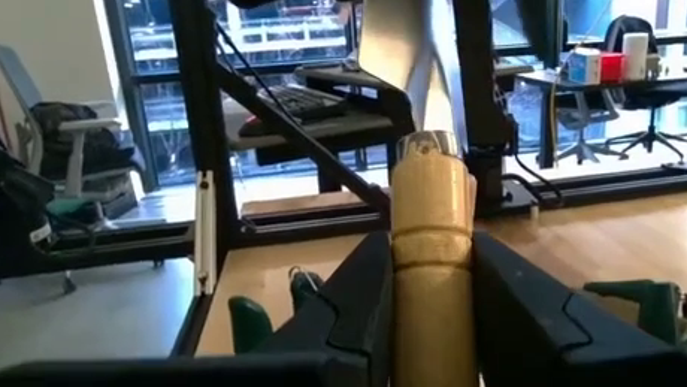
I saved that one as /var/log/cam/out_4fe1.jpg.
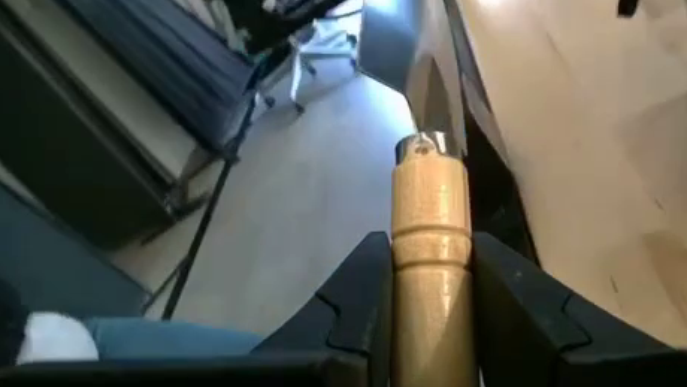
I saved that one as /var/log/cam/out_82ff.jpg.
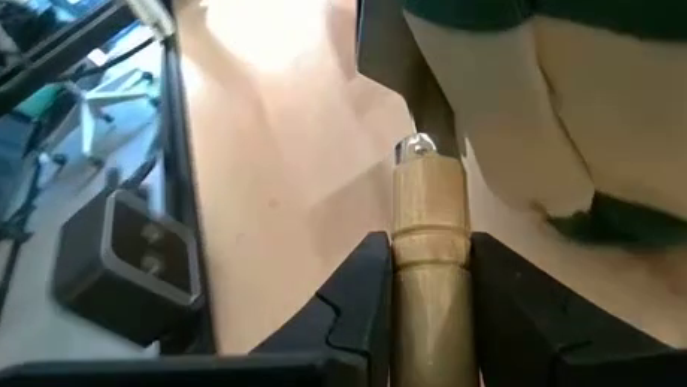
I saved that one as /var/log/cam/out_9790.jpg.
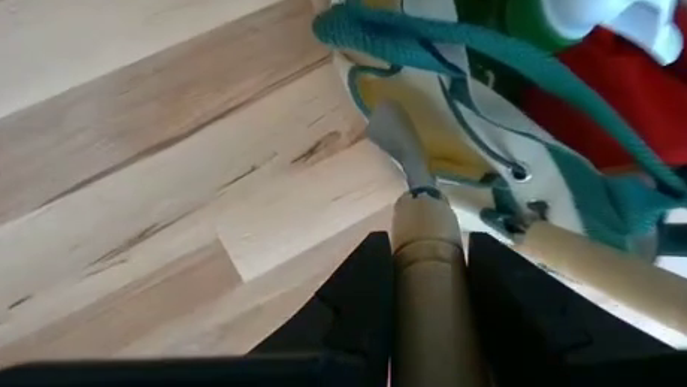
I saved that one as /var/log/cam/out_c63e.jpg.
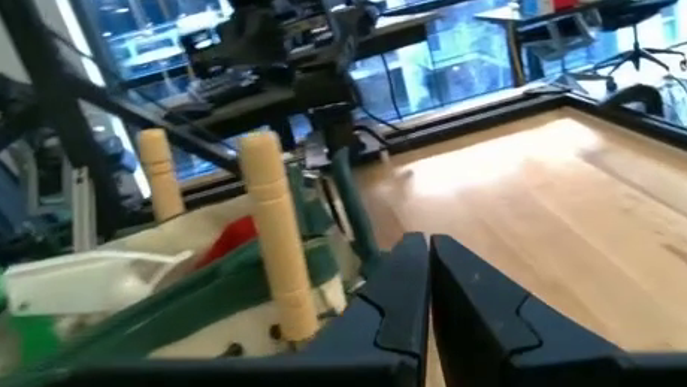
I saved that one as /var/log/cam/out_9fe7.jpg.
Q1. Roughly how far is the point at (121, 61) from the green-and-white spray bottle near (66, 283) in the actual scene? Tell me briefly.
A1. Roughly 373.4 centimetres in a straight line.

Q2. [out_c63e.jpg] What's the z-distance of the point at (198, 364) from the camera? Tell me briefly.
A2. 3.7 centimetres from the camera.

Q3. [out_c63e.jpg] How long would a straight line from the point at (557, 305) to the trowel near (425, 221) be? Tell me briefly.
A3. About 3.8 centimetres, straight-line.

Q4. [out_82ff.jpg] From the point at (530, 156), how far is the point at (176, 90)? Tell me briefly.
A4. About 260.0 centimetres.

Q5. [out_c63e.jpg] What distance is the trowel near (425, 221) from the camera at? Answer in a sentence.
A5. It's 10.3 centimetres away.

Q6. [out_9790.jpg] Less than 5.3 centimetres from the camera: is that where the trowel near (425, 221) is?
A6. nope

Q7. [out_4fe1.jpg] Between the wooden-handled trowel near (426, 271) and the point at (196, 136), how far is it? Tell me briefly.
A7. Somewhere around 54.5 centimetres.

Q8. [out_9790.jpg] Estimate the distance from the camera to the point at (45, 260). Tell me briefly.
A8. Around 209.2 centimetres.

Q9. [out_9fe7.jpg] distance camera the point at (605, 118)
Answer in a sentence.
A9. That's 65.0 centimetres.

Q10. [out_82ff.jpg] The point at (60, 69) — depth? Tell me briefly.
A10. About 230.6 centimetres from the camera.

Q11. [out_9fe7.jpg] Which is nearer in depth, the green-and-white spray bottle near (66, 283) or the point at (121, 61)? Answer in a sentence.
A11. It looks like the green-and-white spray bottle near (66, 283) is nearer.

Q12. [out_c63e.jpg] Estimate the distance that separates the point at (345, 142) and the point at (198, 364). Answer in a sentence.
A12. That's roughly 25.0 centimetres.

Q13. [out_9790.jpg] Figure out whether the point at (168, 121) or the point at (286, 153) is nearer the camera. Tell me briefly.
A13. The point at (286, 153), it seems.

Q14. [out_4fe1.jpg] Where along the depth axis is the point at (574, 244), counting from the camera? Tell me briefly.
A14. 56.9 centimetres from the camera.

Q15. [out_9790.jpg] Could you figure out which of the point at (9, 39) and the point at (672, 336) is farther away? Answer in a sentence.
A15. The more distant is the point at (9, 39).

